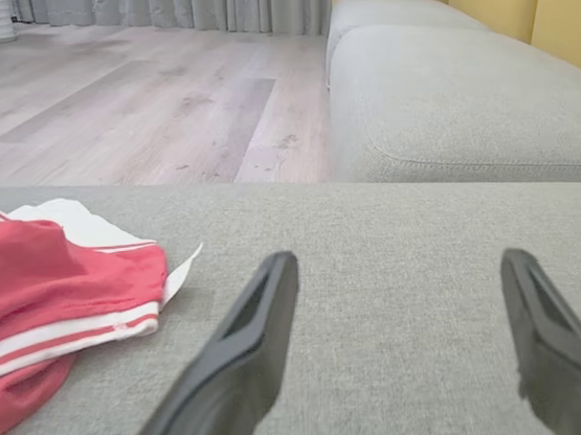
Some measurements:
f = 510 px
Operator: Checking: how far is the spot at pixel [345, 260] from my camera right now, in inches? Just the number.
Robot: 12.2
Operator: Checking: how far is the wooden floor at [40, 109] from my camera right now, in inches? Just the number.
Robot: 77.4
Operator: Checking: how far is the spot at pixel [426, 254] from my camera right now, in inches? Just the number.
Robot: 12.2
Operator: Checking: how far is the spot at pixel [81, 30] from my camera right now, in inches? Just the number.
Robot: 135.1
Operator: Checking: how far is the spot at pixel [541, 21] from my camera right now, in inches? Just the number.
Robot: 56.5
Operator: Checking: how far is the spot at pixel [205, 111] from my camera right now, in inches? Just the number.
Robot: 76.1
